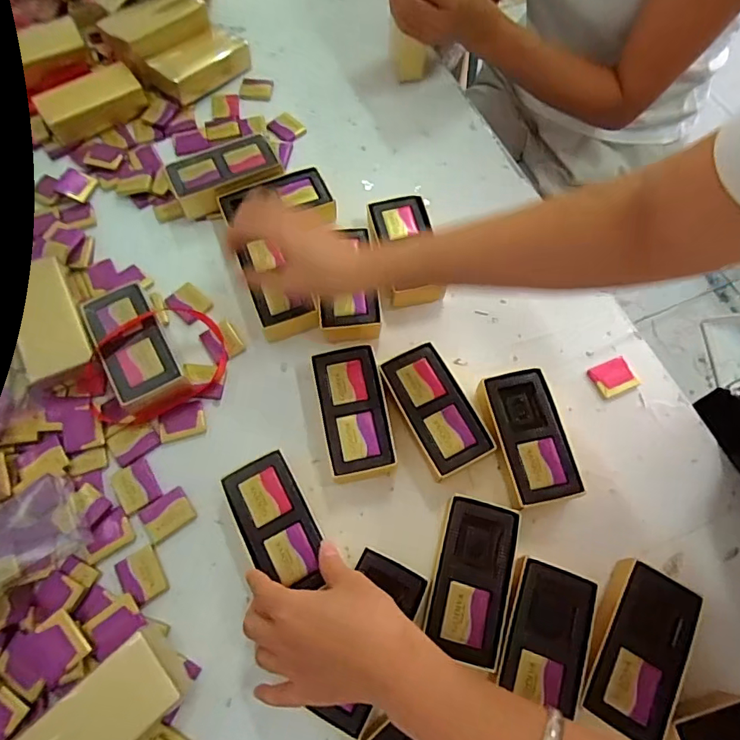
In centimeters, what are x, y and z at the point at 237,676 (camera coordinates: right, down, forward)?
(-10.2, 23.5, 36.6)

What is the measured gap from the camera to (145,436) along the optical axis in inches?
16.91

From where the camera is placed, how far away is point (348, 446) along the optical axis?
405 millimetres

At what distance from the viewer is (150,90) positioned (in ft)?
1.97

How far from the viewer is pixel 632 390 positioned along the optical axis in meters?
0.46

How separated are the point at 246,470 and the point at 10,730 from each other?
232 mm

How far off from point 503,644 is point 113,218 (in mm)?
561

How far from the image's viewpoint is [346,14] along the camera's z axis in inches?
26.85

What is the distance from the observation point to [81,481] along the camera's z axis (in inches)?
16.14

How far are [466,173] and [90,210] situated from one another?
1.404 feet

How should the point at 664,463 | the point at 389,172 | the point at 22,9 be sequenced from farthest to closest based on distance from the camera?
1. the point at 22,9
2. the point at 389,172
3. the point at 664,463

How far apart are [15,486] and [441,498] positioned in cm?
35.9

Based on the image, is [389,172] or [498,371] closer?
[498,371]

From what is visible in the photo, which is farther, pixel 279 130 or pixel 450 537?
pixel 279 130

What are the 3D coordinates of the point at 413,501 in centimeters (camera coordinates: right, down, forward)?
(3.8, 11.5, 41.6)

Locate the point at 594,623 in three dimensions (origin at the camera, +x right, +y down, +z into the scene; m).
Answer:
(0.169, 0.190, 0.359)

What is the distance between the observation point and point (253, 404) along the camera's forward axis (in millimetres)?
450

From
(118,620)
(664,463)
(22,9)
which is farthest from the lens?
(22,9)

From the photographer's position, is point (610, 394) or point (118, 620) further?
point (610, 394)

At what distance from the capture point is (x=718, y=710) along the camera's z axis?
332 mm

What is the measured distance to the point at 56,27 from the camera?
59.8 centimetres

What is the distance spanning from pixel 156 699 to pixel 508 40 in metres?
0.72

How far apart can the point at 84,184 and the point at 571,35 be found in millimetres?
614
